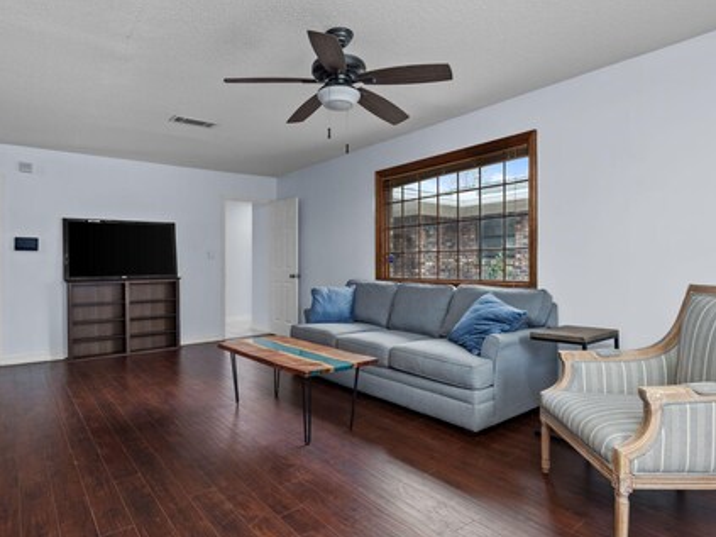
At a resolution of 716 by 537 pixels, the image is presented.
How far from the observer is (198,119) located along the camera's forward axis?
4.40 metres

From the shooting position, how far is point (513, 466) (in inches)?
104

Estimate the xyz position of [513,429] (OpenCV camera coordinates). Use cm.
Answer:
(105, 109, 324)

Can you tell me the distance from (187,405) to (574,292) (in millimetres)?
3159

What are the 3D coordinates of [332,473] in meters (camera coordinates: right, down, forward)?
(-0.14, 1.11, 2.53)

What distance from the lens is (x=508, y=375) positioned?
10.6 ft

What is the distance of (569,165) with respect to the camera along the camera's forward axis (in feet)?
12.0

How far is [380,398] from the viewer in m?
3.81

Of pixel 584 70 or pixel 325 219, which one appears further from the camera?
pixel 325 219

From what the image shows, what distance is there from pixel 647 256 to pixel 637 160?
66 cm

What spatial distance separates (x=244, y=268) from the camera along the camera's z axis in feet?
28.7

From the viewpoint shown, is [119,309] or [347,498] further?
[119,309]

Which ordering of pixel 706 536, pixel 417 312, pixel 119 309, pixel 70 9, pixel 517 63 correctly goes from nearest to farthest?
pixel 706 536 < pixel 70 9 < pixel 517 63 < pixel 417 312 < pixel 119 309

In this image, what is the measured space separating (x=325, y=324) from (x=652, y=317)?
278 cm

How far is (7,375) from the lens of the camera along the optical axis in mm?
4667

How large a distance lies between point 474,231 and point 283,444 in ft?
8.80

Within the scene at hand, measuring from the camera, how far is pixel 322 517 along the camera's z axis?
210 cm

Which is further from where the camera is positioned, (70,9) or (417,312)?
(417,312)

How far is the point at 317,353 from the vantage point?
3.35m

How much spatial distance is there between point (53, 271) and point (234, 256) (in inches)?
133

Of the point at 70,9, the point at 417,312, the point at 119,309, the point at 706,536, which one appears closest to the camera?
the point at 706,536

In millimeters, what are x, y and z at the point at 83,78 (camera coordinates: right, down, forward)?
(-2054, -1417, 3379)

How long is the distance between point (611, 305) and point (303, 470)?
8.00 ft
